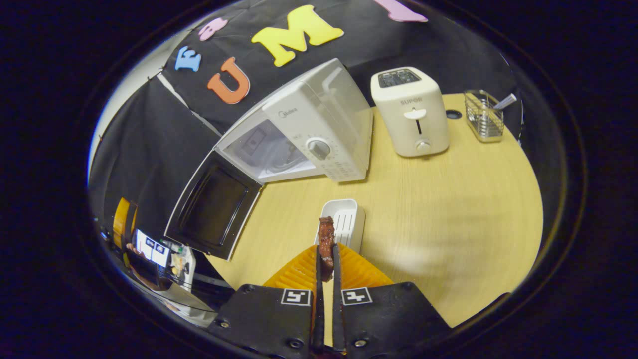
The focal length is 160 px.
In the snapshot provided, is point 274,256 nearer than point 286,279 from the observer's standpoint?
No

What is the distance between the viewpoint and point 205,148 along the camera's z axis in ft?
2.990

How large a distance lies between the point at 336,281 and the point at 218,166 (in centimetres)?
49.8

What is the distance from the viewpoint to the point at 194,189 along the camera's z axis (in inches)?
14.41

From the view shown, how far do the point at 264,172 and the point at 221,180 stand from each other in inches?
6.24

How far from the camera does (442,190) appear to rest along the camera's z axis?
0.741 feet

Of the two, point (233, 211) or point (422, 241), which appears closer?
point (422, 241)

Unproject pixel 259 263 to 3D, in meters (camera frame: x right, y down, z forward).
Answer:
(-0.160, 0.244, 0.355)

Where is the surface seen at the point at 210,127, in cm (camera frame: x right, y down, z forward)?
(-77.1, -44.6, 87.3)

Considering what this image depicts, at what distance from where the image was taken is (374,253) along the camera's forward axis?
234 millimetres

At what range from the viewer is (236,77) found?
53.5cm

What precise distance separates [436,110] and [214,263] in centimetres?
84.7

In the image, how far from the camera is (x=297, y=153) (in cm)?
48.1

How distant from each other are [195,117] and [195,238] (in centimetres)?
98.7

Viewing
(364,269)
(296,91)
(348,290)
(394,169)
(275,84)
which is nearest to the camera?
(348,290)

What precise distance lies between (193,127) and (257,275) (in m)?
1.134

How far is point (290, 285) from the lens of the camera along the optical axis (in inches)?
3.04

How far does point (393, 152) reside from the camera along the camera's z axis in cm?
34.4

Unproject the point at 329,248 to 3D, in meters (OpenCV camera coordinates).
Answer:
(0.009, 0.066, 0.131)

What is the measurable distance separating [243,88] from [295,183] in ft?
2.084

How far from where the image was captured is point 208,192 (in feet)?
1.328

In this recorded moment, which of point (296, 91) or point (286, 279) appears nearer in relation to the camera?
point (286, 279)

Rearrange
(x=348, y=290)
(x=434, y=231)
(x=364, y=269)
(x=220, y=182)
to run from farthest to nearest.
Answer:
(x=220, y=182) → (x=434, y=231) → (x=364, y=269) → (x=348, y=290)
